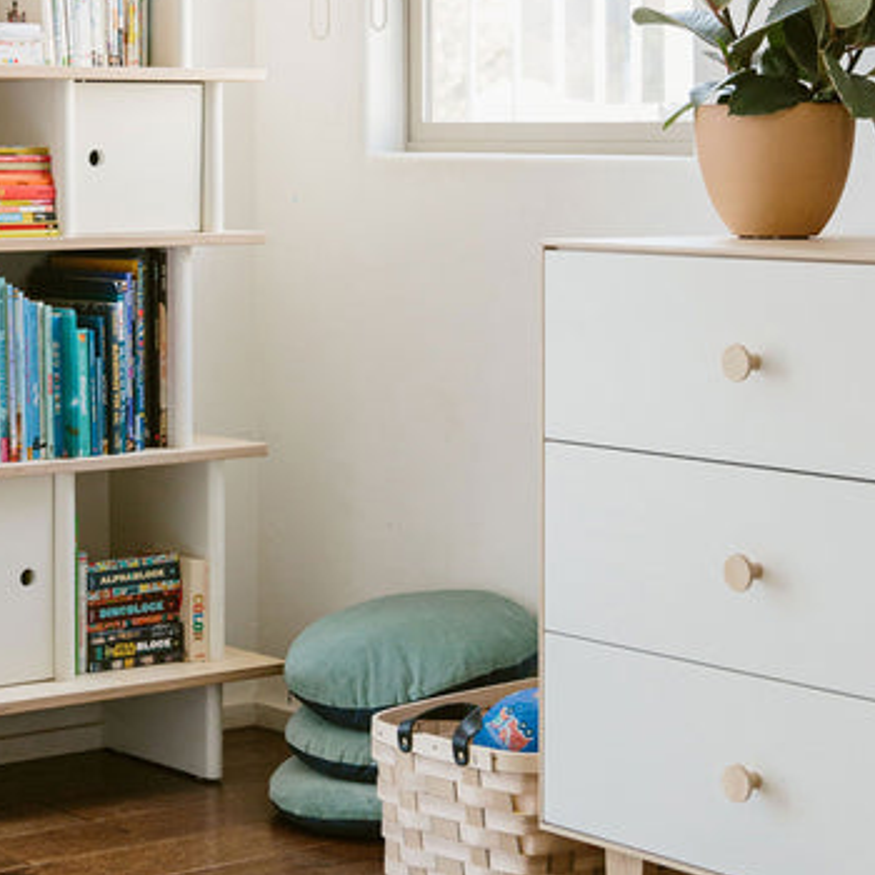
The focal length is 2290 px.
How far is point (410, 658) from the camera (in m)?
3.295
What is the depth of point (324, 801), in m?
3.246
